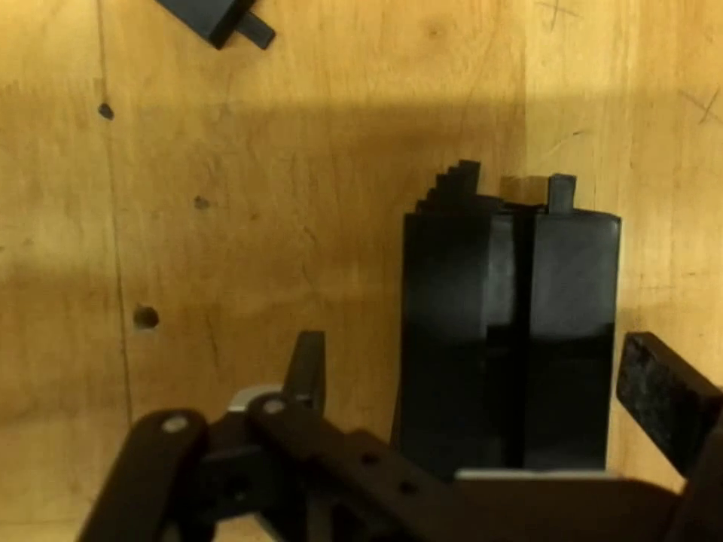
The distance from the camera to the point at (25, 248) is 21.1 cm.
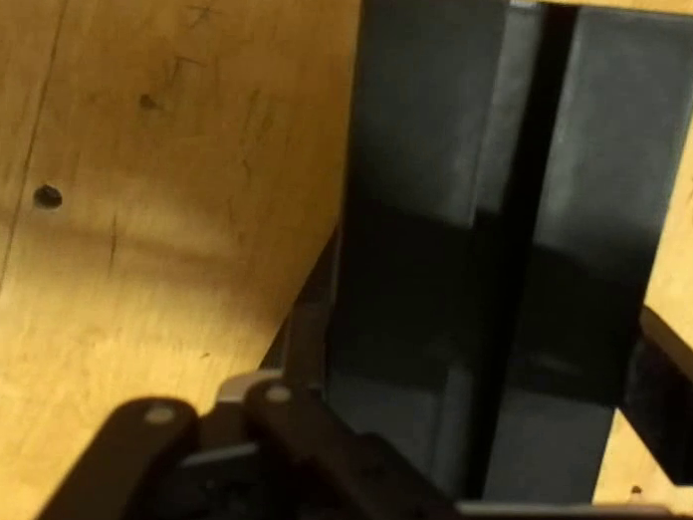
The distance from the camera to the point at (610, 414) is 15.7 cm.
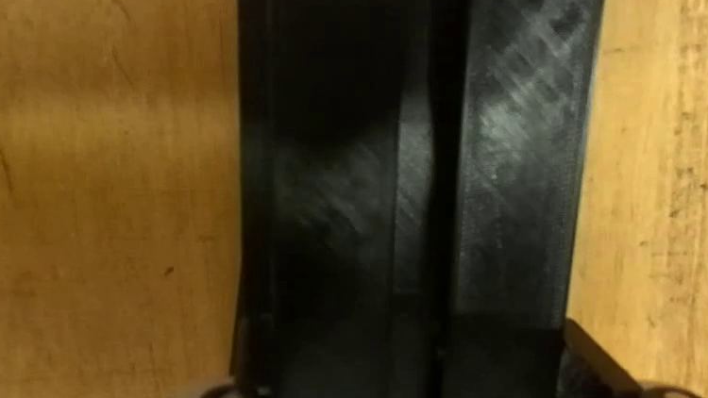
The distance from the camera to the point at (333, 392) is 14.8 cm.
